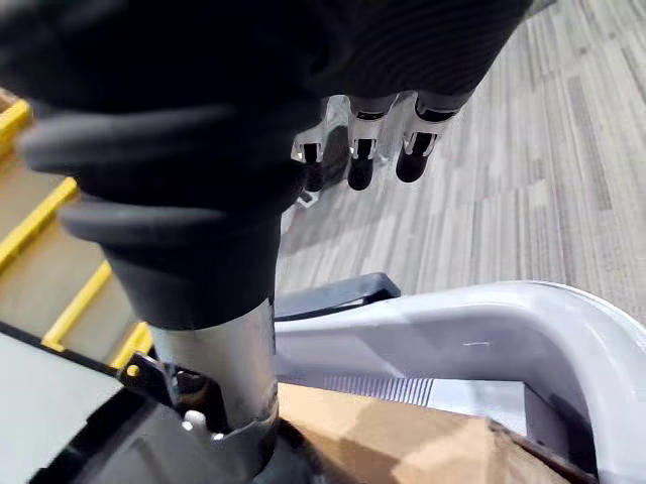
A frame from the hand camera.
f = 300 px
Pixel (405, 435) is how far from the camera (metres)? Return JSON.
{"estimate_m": 0.09}

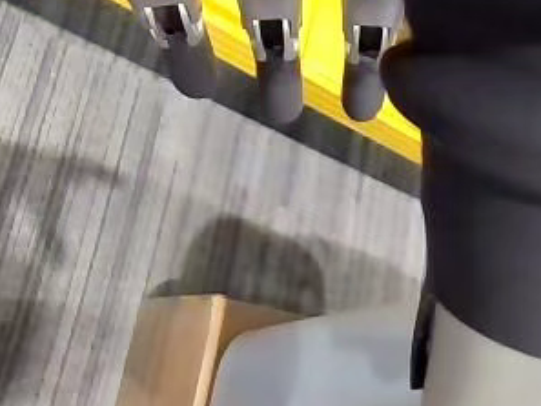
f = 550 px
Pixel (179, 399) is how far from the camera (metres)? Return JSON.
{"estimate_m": 0.62}

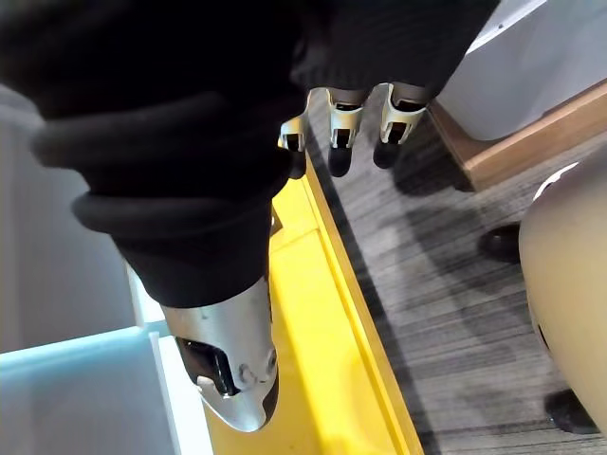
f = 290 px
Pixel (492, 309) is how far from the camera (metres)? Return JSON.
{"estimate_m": 0.53}

